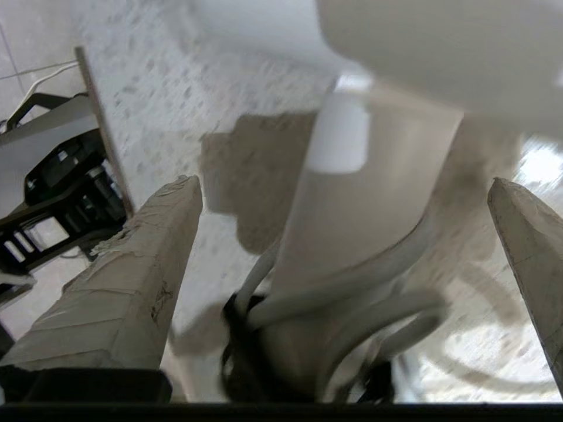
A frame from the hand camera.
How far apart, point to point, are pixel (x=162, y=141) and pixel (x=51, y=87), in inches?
42.6 inches or so.

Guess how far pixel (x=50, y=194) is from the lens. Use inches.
Roughly 35.7 inches.

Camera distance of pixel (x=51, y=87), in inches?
41.3 inches or so.

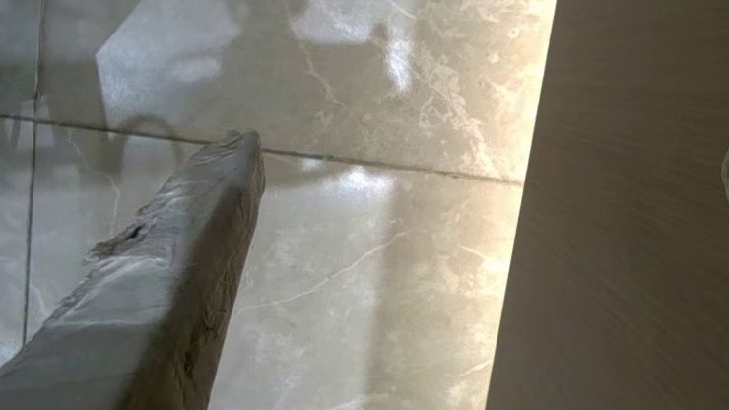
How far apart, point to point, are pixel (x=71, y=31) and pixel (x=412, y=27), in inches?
11.5 inches or so.

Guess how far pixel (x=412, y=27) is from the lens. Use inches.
Roughly 23.2 inches.

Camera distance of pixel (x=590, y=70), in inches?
13.0 inches or so.

